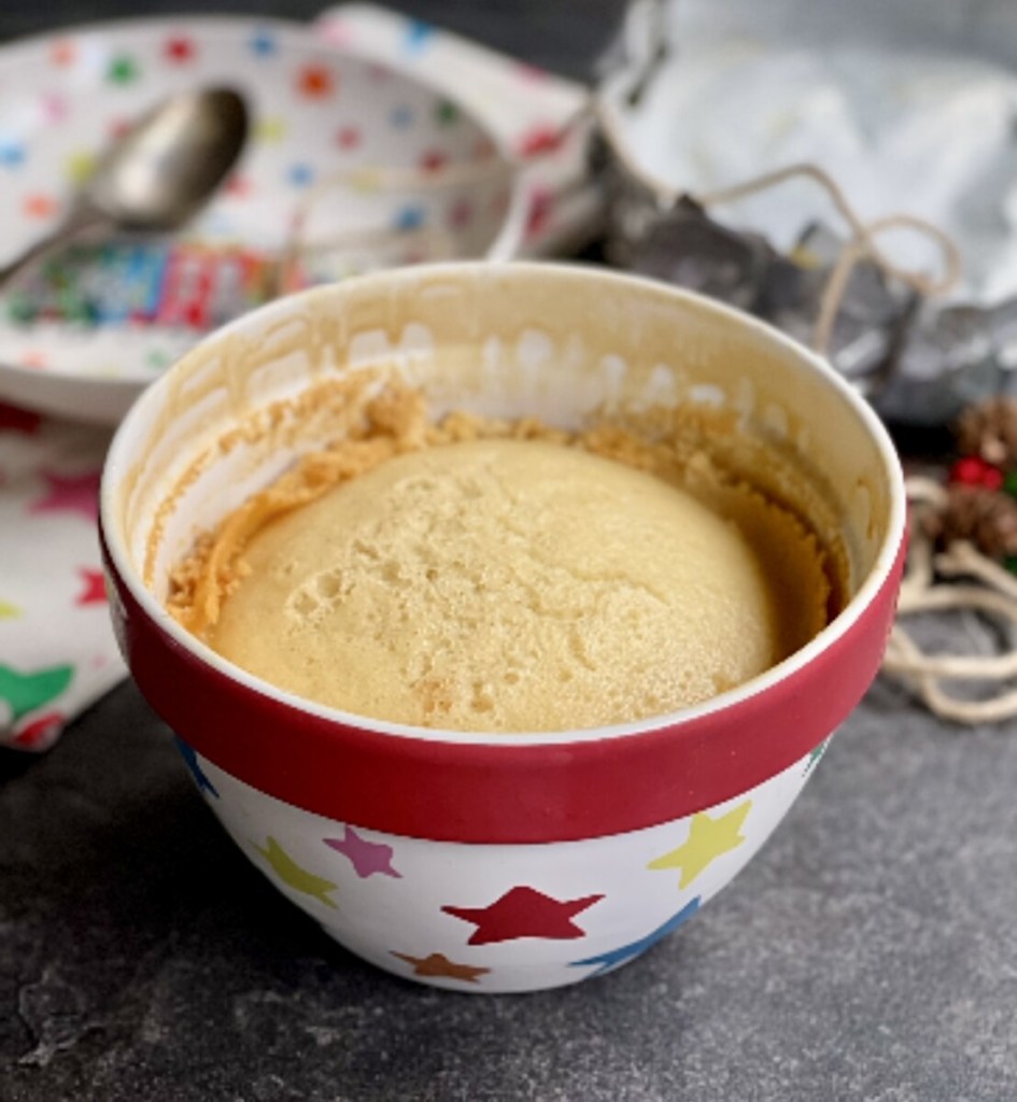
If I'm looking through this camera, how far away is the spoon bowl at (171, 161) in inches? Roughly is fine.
roughly 27 inches
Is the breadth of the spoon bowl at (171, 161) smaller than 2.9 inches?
yes
